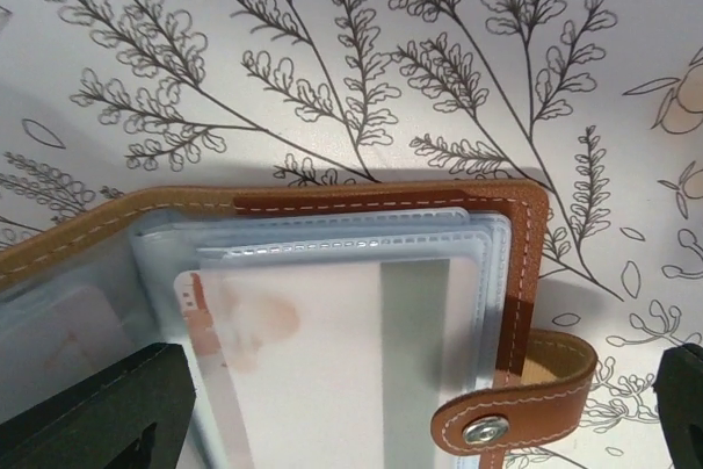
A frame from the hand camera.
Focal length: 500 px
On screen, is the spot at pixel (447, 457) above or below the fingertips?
Below.
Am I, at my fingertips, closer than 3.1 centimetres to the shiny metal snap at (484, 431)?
Yes.
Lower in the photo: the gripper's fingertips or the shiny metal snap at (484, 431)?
The shiny metal snap at (484, 431).
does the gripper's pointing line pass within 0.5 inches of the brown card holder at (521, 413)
No.
